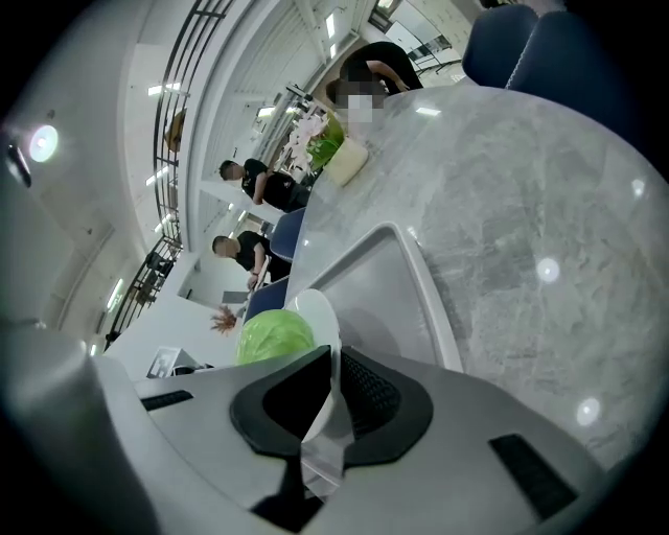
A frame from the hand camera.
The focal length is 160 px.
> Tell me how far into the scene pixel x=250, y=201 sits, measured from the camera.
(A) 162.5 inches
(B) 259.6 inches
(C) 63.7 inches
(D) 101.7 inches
(D)
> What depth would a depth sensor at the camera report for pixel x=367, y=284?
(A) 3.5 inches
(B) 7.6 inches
(B)
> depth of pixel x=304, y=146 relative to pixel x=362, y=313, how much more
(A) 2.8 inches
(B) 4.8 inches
(B)
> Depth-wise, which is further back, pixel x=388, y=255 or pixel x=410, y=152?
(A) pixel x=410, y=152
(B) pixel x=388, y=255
(A)
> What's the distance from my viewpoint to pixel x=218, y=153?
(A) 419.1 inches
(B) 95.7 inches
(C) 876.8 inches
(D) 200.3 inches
(B)
